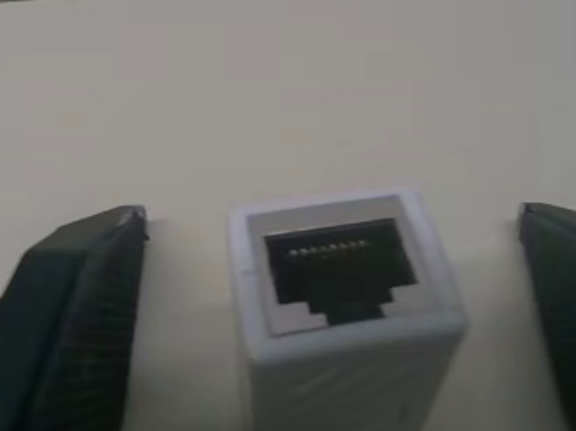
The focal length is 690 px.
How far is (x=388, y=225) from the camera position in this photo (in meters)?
0.078

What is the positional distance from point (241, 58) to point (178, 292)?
0.052m

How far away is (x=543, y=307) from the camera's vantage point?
94 millimetres

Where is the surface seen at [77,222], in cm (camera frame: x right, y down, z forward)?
(-3.1, 0.1, 10.0)

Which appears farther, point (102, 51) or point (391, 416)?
point (102, 51)

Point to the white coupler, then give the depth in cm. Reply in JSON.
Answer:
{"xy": [344, 330], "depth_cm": 7.0}

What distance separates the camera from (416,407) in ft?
0.251

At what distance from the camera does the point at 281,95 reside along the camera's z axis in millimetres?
123

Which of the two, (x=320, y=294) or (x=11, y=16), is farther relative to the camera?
(x=11, y=16)

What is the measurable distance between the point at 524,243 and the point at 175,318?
0.167 ft

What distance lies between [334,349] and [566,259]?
0.121 feet

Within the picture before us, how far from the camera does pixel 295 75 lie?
0.127 meters

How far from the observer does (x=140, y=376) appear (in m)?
0.089

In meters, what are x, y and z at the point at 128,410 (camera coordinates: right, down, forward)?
(-0.020, 0.024, 0.087)

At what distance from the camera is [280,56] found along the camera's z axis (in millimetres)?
130

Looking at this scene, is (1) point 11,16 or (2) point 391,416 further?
(1) point 11,16

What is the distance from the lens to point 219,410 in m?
0.088

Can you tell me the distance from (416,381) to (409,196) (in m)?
0.020
